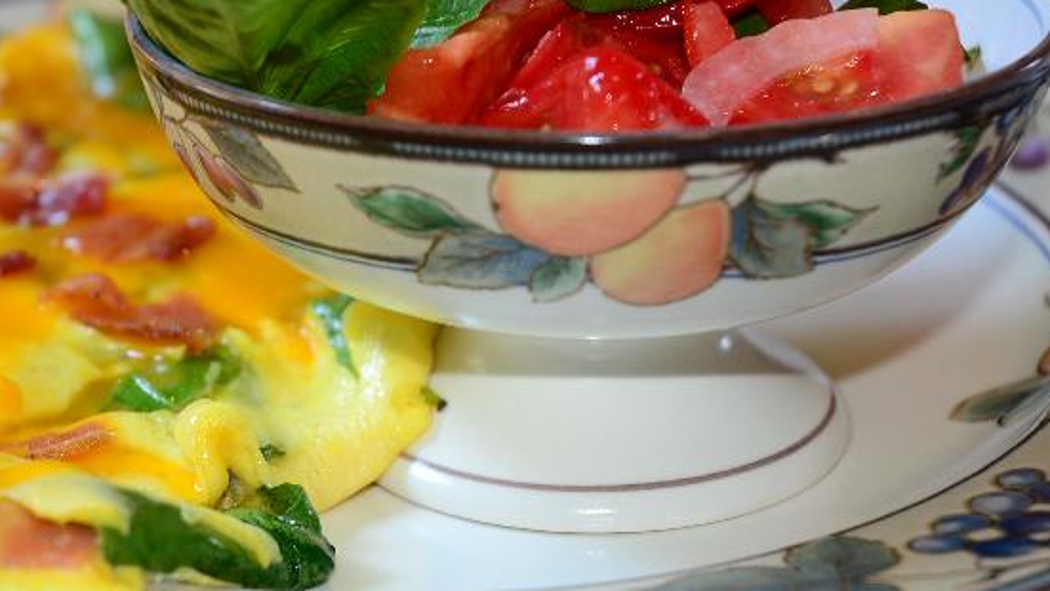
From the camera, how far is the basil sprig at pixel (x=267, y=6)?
35 centimeters
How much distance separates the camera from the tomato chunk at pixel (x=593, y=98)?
36 centimeters
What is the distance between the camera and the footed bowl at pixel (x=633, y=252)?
36 centimeters
